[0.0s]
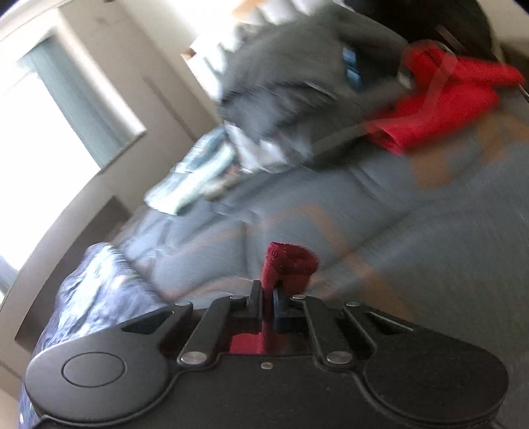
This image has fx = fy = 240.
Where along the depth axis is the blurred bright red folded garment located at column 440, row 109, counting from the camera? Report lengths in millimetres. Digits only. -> 251
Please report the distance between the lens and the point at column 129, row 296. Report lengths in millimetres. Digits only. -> 355
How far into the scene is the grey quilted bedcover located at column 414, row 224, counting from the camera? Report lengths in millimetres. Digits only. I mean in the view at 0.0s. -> 196
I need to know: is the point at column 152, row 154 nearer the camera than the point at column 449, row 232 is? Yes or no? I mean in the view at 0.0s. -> no
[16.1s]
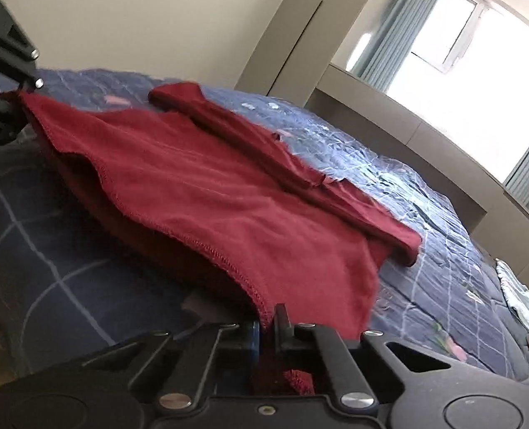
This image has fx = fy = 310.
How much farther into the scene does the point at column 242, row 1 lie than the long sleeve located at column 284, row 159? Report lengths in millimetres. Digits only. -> 1174
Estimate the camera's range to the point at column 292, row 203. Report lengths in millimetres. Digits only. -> 384
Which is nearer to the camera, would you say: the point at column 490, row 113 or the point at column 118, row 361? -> point at column 118, row 361
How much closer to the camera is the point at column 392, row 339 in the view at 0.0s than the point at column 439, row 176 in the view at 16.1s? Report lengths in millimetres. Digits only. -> 1706
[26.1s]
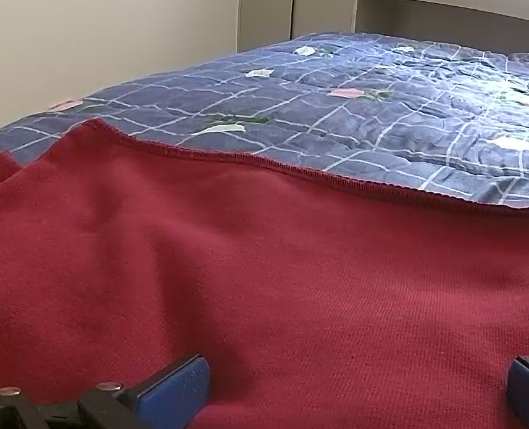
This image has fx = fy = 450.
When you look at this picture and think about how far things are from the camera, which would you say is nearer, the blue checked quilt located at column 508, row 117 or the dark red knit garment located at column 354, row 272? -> dark red knit garment
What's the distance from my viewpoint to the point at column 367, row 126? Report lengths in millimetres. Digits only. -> 448
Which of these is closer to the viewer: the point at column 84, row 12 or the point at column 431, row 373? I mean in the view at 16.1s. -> point at column 431, row 373
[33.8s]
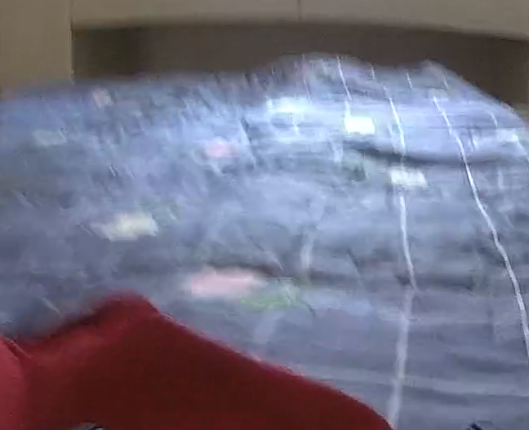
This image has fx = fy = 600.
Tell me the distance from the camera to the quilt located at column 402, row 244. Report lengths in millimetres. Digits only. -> 426
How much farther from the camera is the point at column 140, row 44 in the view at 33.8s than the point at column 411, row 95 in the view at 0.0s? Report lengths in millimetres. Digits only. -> 1695
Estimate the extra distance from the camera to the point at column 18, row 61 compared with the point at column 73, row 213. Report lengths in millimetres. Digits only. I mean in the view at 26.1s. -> 881
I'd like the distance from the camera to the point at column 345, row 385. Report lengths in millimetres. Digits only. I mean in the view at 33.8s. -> 266
